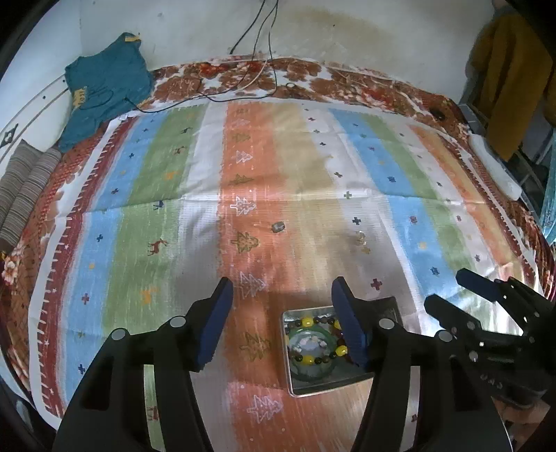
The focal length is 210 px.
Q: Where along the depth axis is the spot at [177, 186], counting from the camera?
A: Approx. 35.5 centimetres
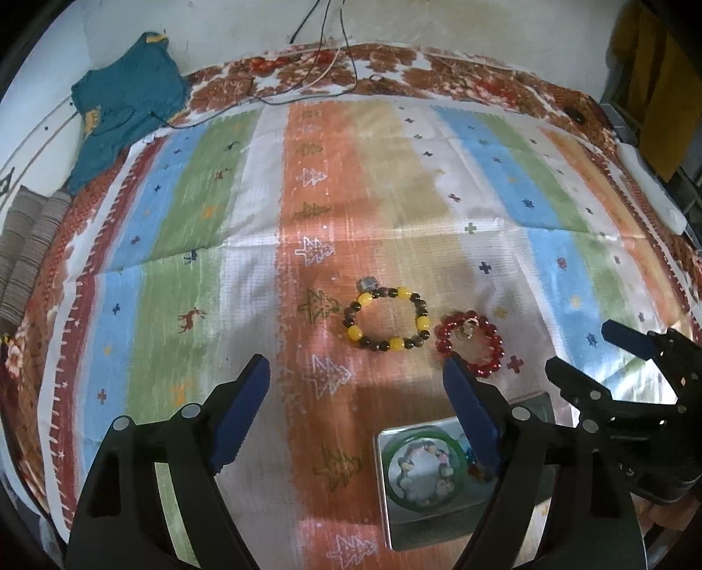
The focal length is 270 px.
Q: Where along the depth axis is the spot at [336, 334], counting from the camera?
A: Approx. 24.7 centimetres
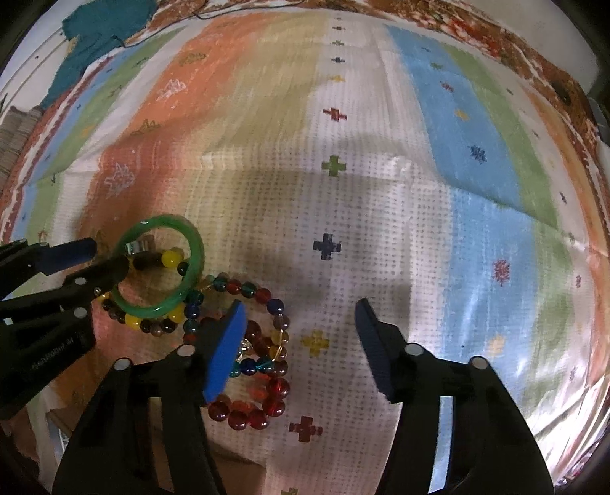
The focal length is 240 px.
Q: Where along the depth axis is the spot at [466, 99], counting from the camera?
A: Approx. 19.4 centimetres
